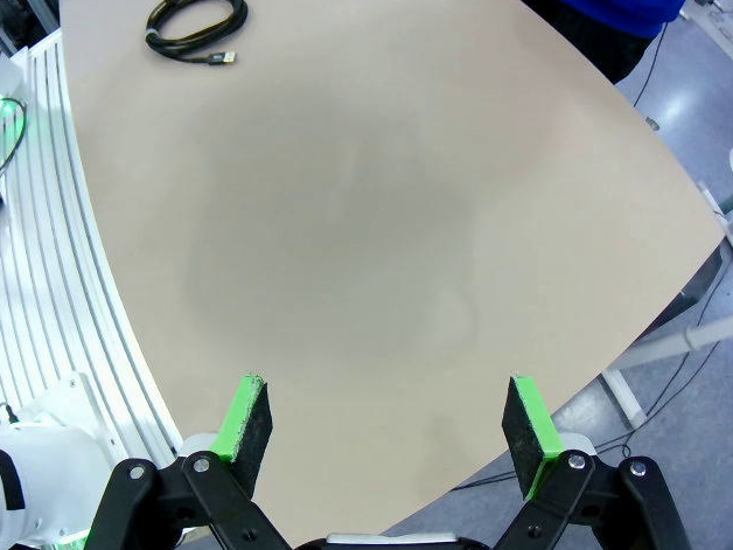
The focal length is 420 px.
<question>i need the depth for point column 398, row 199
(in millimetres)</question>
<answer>I'd say 373 mm.</answer>
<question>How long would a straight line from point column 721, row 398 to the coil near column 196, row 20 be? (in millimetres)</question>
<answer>It comes to 1872 mm.</answer>
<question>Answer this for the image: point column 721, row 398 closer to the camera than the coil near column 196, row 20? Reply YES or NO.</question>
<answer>NO.</answer>
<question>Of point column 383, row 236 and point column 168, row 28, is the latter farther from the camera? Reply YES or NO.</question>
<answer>YES.</answer>
